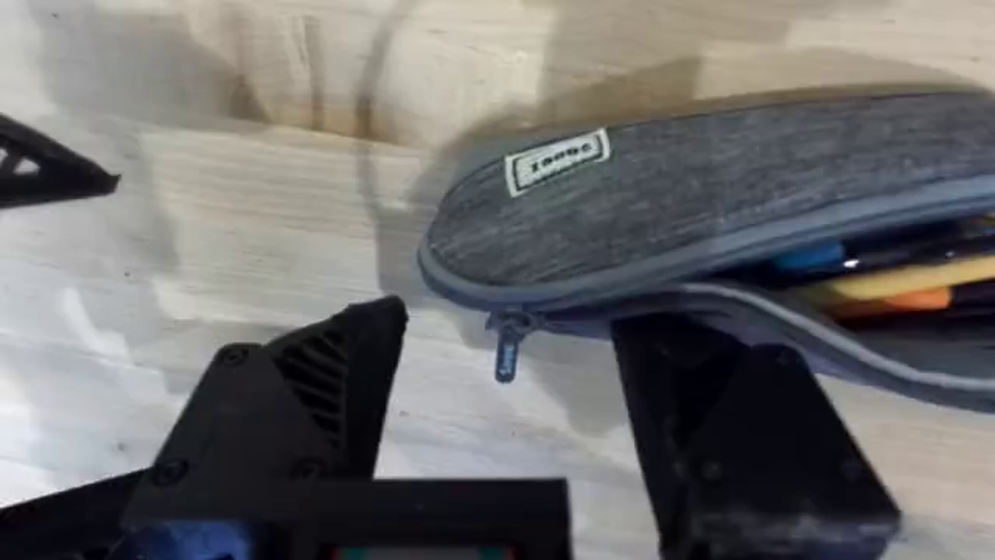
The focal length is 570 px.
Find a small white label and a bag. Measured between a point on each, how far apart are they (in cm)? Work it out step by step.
Small white label: pixel (534, 165), depth ≈ 20.0 cm
Bag: pixel (593, 224), depth ≈ 16.8 cm
Offset in the image plane ≈ 2.8 cm
Depth offset = 20.0 - 16.8 = 3.2 cm
Distance = √(offset in the image plane² + depth offset²) = √(2.8² + 3.2²) = 4.3 cm
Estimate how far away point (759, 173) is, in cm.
15.6
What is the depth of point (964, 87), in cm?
21.3
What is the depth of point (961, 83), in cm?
21.3
